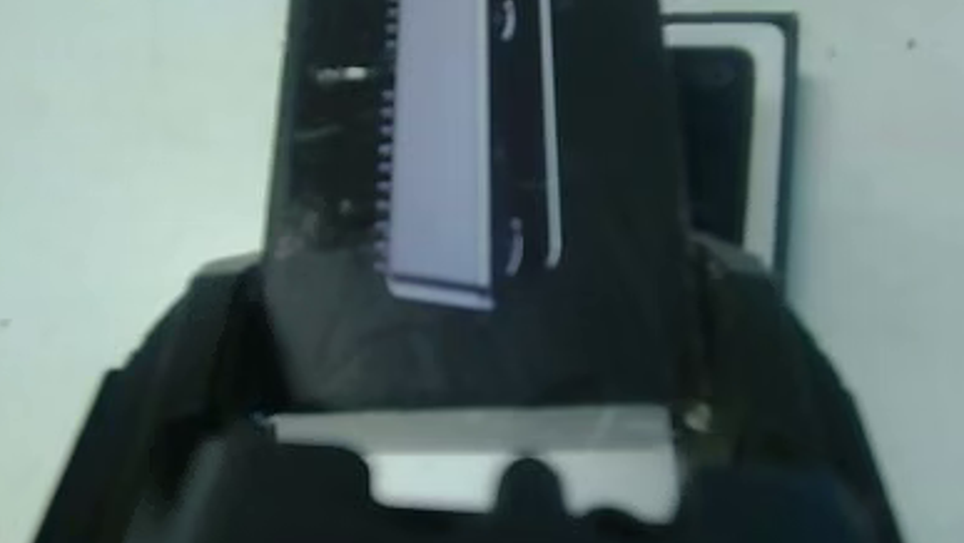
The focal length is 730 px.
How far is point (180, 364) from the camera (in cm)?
8.2
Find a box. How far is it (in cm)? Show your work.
Pixel: (477, 242)
Endpoints: (282, 93), (668, 81)
Apparent span = √((668 − 282)² + (93 − 81)²) = 386 px
Physical span ≈ 5.6 cm
Distance = focal length × physical span / apparent span = 730 × 5.6 / 386 = 10.6 cm
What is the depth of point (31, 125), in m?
0.270
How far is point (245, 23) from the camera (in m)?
0.265
